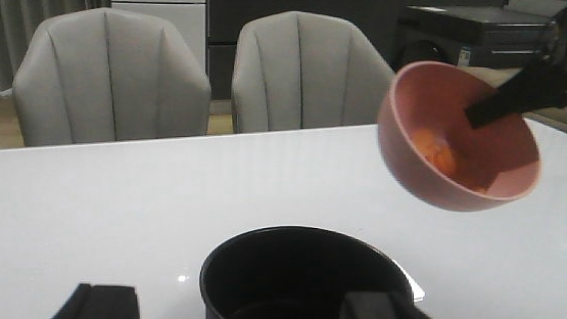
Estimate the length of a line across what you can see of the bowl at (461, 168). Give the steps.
Physical size: about 12.6 cm
Edge pixels: (382, 103), (535, 183)
Apparent size = sqrt((535 - 382)^2 + (183 - 103)^2) = 173 px
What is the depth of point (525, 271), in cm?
58.0
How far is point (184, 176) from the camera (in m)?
0.791
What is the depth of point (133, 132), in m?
1.366
